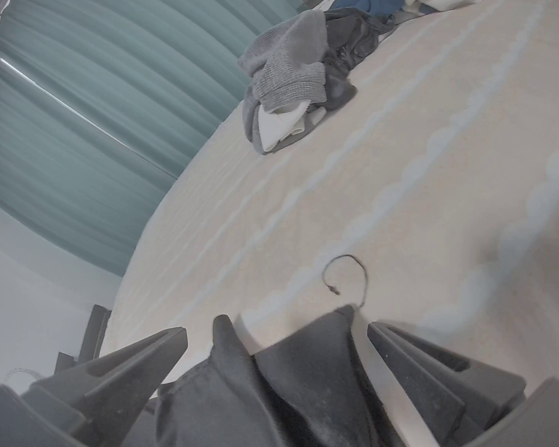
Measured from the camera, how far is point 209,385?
13.7cm

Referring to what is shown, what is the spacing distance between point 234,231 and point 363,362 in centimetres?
20.2

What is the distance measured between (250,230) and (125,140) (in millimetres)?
1587

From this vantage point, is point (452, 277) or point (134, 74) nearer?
point (452, 277)

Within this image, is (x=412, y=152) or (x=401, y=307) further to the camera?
(x=412, y=152)

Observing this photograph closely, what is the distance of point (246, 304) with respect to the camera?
16.7 centimetres

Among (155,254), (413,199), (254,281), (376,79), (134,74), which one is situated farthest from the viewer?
(134,74)

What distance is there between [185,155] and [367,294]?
1.604 metres

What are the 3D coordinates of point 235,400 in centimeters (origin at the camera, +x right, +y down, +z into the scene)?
(-3.2, 13.1, 11.4)

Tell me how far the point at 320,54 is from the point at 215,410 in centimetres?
43.3

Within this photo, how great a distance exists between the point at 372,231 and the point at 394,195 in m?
0.029

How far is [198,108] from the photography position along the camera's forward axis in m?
1.220

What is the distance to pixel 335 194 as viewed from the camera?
0.528ft

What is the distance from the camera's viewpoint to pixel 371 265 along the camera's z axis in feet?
0.367

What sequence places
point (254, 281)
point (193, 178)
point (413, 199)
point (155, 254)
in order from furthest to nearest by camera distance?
1. point (193, 178)
2. point (155, 254)
3. point (254, 281)
4. point (413, 199)

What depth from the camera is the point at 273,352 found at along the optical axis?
116mm

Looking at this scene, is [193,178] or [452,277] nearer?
[452,277]

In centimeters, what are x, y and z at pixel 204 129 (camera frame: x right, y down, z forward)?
(-54.3, -69.1, 132.2)

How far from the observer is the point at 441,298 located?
76 millimetres

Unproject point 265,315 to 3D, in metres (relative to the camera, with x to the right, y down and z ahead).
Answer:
(-0.011, 0.072, 0.146)

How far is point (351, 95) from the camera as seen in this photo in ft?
0.710

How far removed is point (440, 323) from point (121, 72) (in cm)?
175.7

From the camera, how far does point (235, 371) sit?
0.398ft
